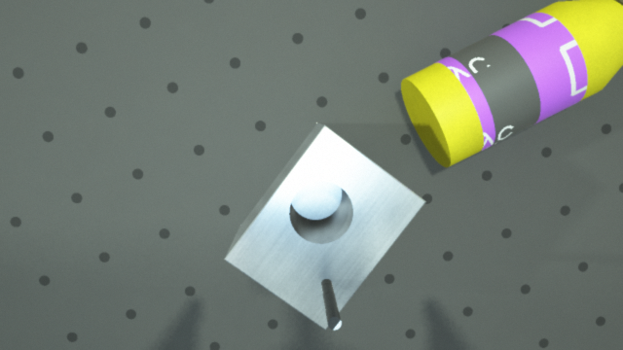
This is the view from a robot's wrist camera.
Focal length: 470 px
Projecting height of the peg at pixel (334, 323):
1.3 in
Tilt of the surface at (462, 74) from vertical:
52 degrees
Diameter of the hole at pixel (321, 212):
0.9 in
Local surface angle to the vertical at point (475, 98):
82 degrees
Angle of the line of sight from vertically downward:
8 degrees
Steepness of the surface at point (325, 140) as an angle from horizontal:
0 degrees
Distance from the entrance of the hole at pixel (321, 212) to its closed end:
1.6 in
